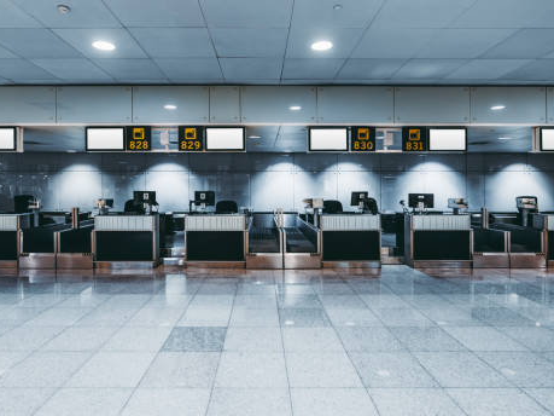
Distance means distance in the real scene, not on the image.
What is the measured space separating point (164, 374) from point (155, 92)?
18.9ft

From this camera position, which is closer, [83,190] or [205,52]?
[205,52]

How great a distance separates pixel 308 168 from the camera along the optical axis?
42.3 feet

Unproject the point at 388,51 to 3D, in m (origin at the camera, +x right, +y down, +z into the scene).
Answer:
(1.64, -2.34, 5.71)

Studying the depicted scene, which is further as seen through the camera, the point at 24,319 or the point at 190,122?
the point at 190,122

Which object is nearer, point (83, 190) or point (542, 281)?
point (542, 281)

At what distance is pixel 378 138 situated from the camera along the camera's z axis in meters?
10.1

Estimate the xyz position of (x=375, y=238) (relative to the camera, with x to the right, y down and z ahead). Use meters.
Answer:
(2.00, 0.63, 7.80)

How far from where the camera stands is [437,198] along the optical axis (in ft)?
43.6

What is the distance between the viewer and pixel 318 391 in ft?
8.74

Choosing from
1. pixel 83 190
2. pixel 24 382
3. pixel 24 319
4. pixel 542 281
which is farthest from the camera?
pixel 83 190

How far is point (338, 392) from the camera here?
265cm

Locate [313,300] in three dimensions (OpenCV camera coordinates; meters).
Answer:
(0.49, 1.27, 5.18)

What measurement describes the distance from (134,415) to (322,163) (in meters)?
11.3

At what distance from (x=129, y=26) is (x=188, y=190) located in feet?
27.0

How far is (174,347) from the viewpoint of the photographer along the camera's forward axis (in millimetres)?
3372

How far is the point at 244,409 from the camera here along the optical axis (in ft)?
7.91

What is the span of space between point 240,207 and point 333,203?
3.10 meters

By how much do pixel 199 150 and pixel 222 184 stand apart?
219 inches

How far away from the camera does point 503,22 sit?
4.86m

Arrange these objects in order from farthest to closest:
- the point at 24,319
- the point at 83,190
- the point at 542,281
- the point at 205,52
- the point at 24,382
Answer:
the point at 83,190 > the point at 542,281 > the point at 205,52 > the point at 24,319 > the point at 24,382

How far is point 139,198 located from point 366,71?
5.81 m

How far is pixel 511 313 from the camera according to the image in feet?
15.2
